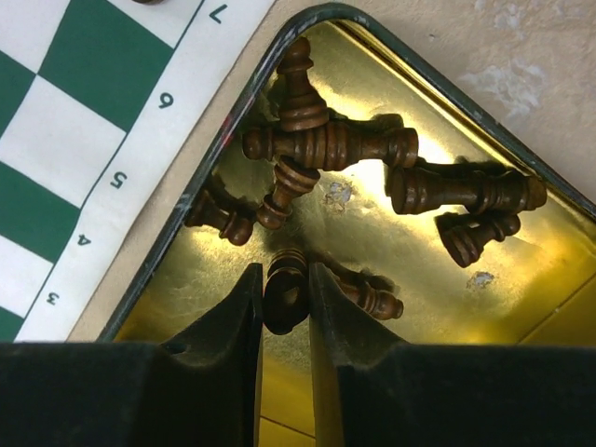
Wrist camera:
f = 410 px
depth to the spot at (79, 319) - 8 inches
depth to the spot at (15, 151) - 6 inches
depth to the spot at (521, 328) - 8 inches
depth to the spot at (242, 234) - 6 inches
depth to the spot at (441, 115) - 6 inches
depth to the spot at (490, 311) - 7 inches
